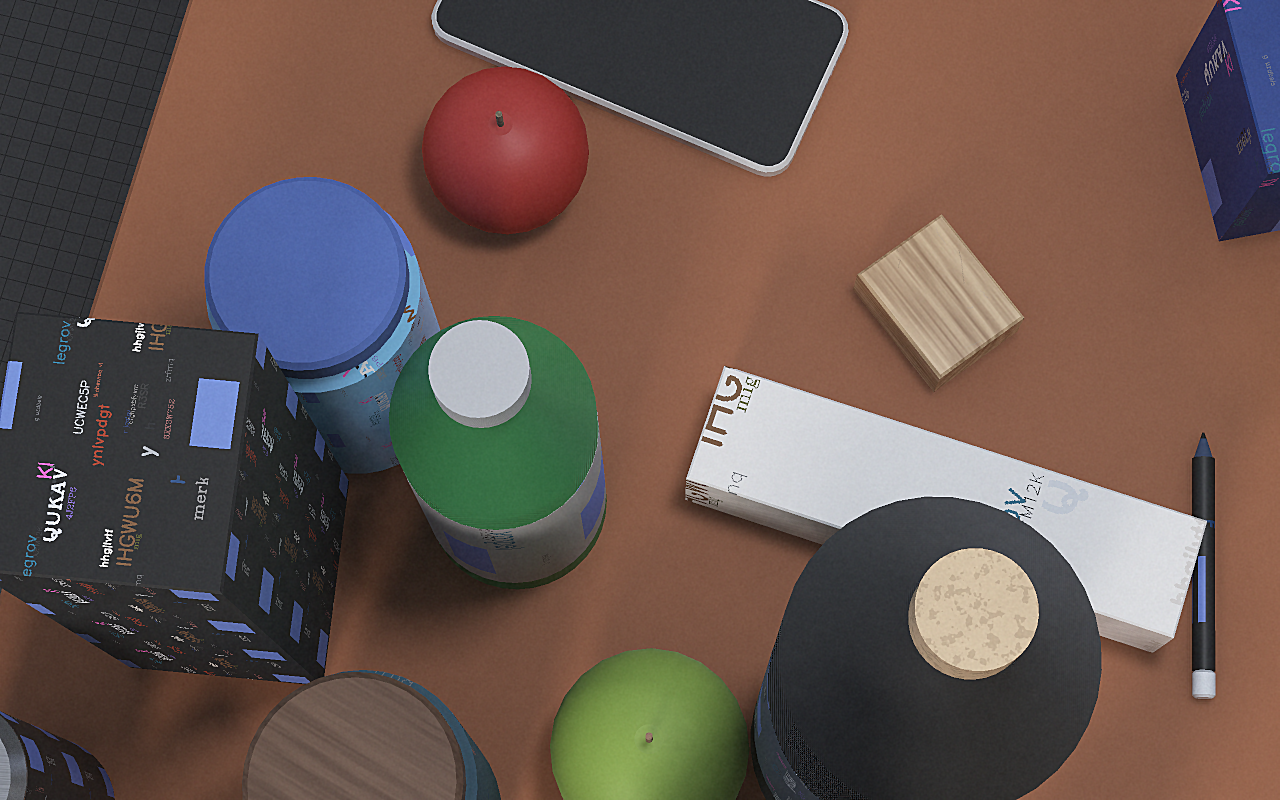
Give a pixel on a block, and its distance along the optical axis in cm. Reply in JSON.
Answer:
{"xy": [937, 303], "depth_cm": 90.2}

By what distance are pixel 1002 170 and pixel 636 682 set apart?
0.845ft

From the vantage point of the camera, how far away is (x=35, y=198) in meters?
1.681

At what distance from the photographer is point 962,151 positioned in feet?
3.083

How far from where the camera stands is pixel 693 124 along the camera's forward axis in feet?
3.067

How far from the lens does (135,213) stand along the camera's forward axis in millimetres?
937

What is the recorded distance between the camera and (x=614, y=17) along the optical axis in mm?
946

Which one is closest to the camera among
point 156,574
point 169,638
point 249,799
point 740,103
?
point 156,574

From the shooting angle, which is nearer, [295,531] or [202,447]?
[202,447]

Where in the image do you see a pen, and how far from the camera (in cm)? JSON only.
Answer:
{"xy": [1204, 574], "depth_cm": 89.1}

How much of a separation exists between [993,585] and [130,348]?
27.1 centimetres

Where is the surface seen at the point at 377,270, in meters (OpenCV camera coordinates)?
(-0.084, -0.041, 0.773)

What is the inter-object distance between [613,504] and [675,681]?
97 mm

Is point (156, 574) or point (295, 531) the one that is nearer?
point (156, 574)

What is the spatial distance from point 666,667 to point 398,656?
0.114 meters

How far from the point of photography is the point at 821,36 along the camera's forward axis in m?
0.943

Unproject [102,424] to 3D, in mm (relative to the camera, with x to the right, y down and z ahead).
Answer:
(-156, 7, 700)

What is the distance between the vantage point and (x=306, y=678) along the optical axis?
873mm

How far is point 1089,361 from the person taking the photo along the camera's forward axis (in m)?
0.919
